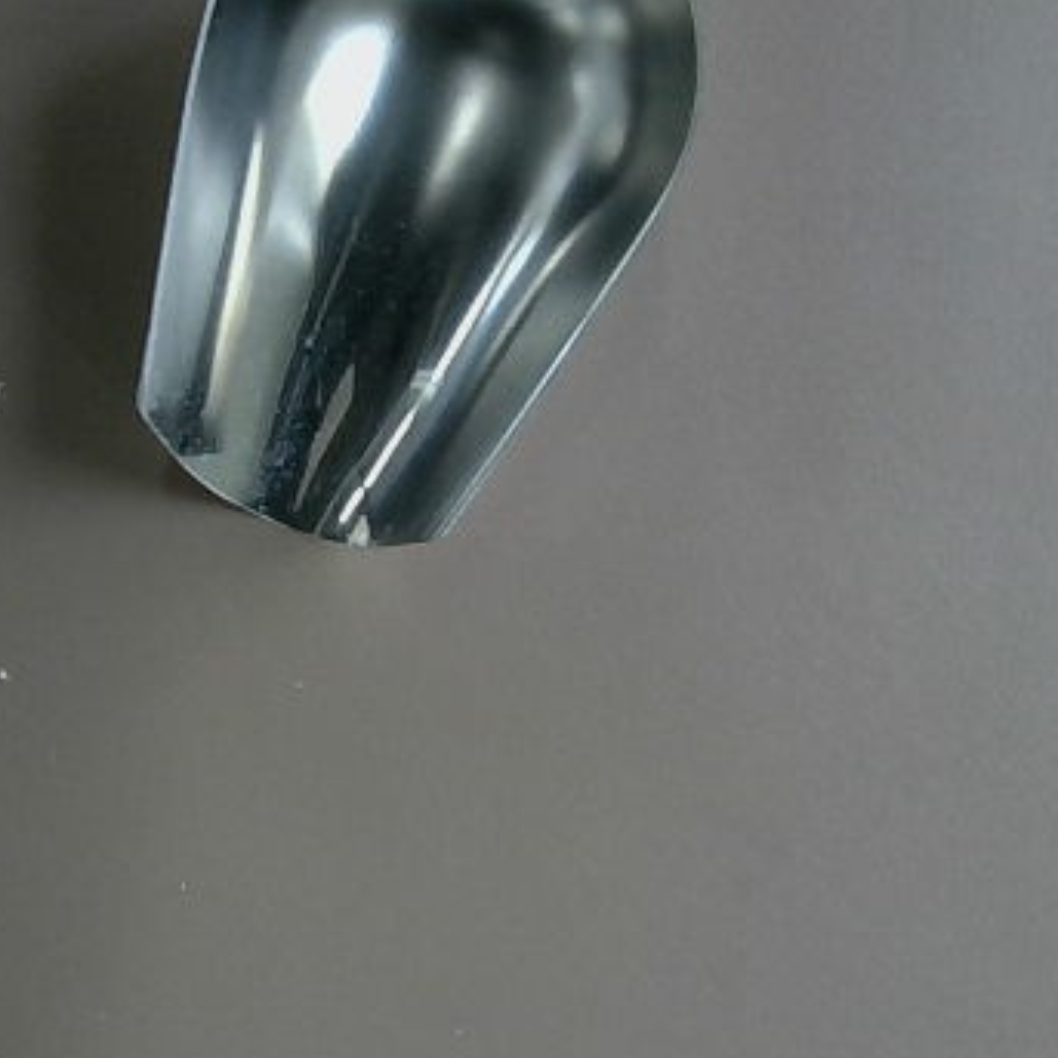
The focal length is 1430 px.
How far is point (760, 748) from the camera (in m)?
0.325
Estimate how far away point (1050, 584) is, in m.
0.327
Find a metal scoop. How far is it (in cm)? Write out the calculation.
Position in the image: (445, 72)
Opposite edges: (189, 104), (663, 190)
Span in pixels = √((663 − 189)² + (190 − 104)²) = 482 px
Actual span ≈ 9.6 cm
Distance from the camera = focal length × actual span / span in pixels = 1430 × 9.6 / 482 = 28.5 cm
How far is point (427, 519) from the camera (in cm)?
30.3
